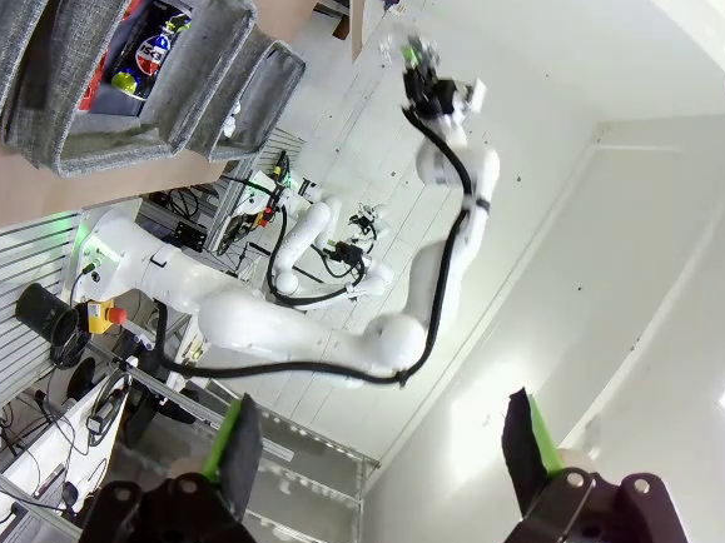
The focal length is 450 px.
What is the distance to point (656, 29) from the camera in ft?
5.229

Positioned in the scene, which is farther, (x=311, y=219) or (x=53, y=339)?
(x=311, y=219)

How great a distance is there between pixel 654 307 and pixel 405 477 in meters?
2.605

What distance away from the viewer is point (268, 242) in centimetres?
257.9

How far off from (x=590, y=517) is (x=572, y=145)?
3.860 m

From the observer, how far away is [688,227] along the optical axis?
190.5cm

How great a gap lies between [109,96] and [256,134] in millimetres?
485

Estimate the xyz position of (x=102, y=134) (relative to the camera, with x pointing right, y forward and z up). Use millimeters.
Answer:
(-299, 448, 161)

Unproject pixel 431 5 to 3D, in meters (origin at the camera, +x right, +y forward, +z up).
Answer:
(0.530, 3.053, 2.046)

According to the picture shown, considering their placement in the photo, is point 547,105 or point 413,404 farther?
point 413,404

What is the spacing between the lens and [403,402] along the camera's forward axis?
4.134 metres

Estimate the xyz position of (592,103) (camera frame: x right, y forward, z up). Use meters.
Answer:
(1.823, 3.118, 1.347)

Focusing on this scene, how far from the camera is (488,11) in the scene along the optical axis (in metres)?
2.611

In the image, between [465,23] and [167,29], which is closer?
[167,29]

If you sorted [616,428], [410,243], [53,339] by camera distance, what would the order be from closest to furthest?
[53,339] < [616,428] < [410,243]

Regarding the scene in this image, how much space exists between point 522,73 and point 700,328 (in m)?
2.483

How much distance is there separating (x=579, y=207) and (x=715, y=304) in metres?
1.782

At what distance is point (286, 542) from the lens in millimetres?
2955

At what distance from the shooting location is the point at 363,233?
2.760m

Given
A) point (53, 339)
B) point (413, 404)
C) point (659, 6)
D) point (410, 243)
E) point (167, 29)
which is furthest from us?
point (413, 404)

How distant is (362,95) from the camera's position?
3416 millimetres

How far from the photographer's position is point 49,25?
0.255m

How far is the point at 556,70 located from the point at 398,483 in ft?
11.989
